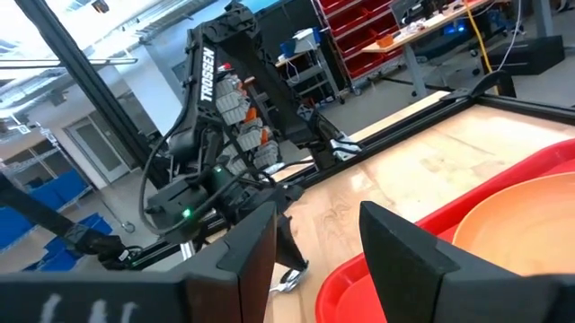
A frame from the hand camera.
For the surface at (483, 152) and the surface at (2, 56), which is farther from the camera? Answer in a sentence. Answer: Between the surface at (483, 152) and the surface at (2, 56), the more distant from the lens is the surface at (2, 56).
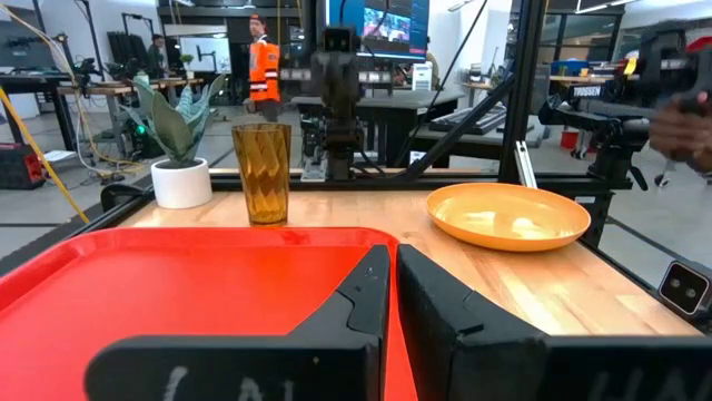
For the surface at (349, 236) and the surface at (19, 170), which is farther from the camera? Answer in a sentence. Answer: Between the surface at (349, 236) and the surface at (19, 170), the more distant from the lens is the surface at (19, 170).
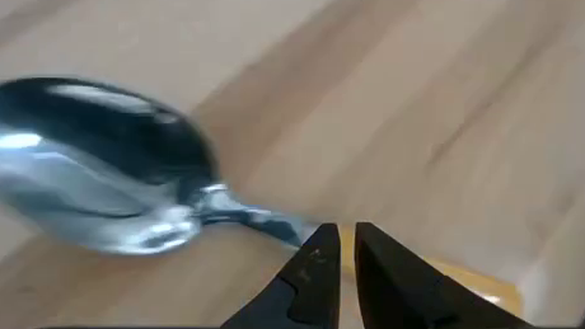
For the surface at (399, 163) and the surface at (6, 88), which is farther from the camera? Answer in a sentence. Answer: Between the surface at (399, 163) and the surface at (6, 88), the more distant from the lens is the surface at (399, 163).
